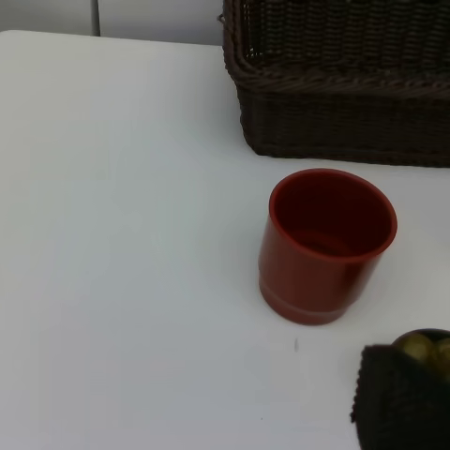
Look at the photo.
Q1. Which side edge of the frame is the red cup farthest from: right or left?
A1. left

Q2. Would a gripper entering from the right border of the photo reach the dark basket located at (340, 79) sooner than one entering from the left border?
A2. yes

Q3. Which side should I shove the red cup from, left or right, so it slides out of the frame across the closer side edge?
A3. left

